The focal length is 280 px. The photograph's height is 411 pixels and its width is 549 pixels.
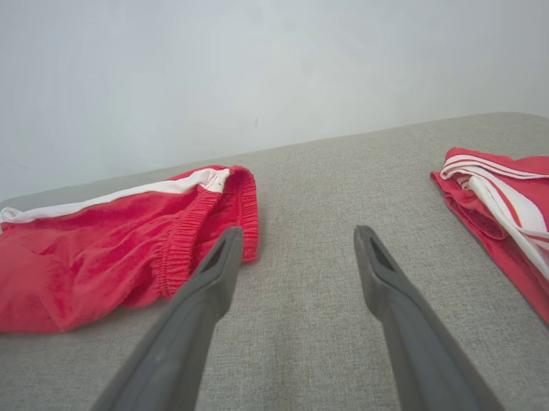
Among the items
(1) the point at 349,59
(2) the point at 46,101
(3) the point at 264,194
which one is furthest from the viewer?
(2) the point at 46,101

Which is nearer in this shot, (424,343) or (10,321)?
(424,343)

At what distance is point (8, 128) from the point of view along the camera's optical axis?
632 mm

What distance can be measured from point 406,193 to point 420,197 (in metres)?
0.012

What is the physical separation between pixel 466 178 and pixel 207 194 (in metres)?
0.205

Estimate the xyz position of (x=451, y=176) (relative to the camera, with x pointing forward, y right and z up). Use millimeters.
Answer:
(223, 151, 25)

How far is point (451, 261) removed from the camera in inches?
6.85

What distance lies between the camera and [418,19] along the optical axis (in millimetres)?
435

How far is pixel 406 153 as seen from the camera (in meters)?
0.306

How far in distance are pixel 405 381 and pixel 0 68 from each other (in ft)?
2.656

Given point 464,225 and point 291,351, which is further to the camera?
point 464,225

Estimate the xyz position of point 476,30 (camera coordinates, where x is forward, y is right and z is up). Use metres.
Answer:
(0.430, 0.345, 0.302)

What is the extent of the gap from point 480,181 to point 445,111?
0.407 m

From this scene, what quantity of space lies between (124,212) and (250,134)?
37.7 centimetres

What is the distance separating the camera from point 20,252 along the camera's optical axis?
23.3cm

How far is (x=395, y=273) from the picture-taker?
0.259ft

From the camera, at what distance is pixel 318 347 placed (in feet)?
0.509

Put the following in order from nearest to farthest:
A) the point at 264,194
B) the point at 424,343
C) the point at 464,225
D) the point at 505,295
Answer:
the point at 424,343
the point at 505,295
the point at 464,225
the point at 264,194

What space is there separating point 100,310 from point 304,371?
0.430 feet

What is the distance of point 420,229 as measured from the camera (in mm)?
201

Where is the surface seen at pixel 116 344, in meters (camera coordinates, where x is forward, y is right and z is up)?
(0.192, -0.103, -0.091)

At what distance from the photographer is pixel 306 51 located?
19.12 inches
